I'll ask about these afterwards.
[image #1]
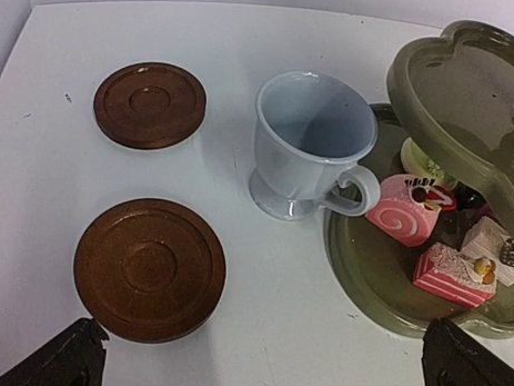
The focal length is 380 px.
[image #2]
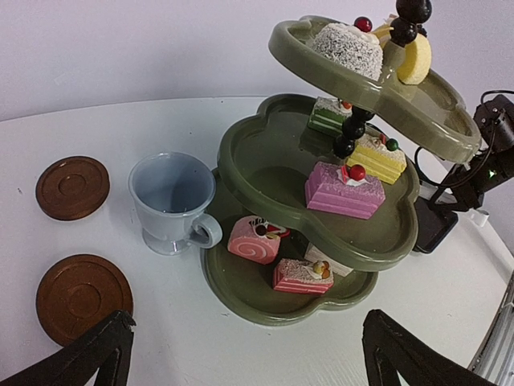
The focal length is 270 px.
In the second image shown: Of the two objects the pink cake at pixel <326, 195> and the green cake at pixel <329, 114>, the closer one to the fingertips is the pink cake.
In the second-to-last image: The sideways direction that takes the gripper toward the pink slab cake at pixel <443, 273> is right.
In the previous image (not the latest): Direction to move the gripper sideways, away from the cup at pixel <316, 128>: left.
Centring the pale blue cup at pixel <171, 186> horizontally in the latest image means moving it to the right.
